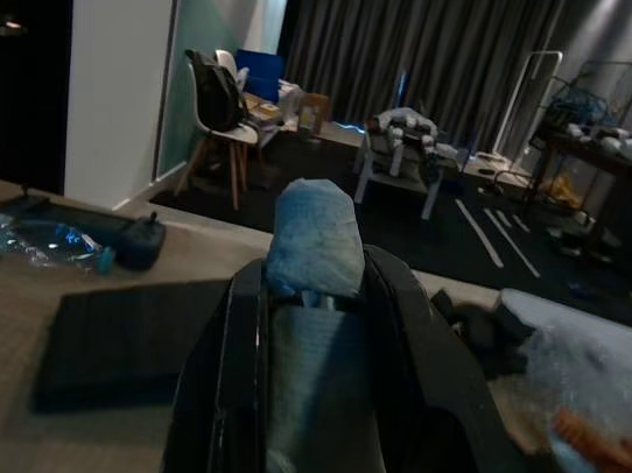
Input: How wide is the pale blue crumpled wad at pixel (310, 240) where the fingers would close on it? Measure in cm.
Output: 1.9 cm
